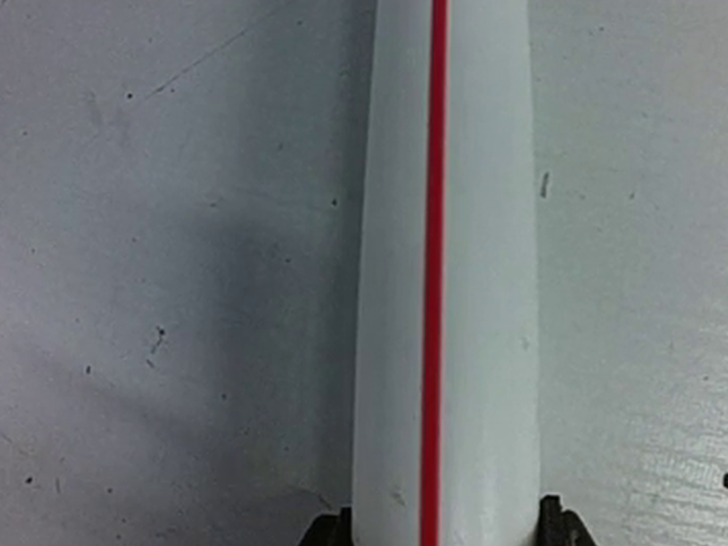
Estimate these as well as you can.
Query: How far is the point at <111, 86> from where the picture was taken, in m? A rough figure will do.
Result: 0.14 meters.
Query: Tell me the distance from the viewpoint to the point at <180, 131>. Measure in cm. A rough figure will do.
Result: Maybe 13 centimeters.
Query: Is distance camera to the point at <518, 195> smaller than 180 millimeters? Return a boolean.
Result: True
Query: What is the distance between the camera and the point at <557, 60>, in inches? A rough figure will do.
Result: The depth is 5 inches.
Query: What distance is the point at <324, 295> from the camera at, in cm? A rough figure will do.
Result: The point at <324, 295> sits about 12 centimeters away.
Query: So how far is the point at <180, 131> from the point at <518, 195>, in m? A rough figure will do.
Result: About 0.07 meters, straight-line.
